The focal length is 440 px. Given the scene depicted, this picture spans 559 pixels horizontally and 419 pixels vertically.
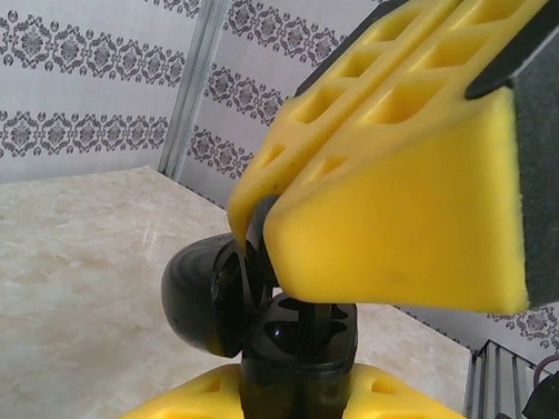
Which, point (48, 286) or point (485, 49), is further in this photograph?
point (48, 286)

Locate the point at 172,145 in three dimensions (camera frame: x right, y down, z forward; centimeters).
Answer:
(-22.8, -13.7, 95.3)

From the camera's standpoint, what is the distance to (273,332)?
79 mm

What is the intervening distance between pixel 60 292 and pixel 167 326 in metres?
0.122

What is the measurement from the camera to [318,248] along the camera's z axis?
6.8 centimetres

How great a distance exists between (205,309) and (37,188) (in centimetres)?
69.9

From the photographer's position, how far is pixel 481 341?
75.0cm

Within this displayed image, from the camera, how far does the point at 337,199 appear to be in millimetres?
63

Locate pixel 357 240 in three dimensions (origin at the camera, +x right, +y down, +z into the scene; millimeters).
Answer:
(12, 5, 65)

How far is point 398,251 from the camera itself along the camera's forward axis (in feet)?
0.211

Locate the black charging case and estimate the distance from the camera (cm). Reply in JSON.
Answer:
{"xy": [297, 353], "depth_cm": 7.3}

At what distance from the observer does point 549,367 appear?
0.706m

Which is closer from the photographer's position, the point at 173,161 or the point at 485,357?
the point at 485,357

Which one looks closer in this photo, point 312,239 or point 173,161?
point 312,239

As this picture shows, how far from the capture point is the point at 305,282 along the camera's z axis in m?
0.071

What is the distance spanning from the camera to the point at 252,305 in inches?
3.53

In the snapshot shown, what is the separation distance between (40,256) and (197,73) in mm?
514

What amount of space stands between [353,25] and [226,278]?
2.534 feet
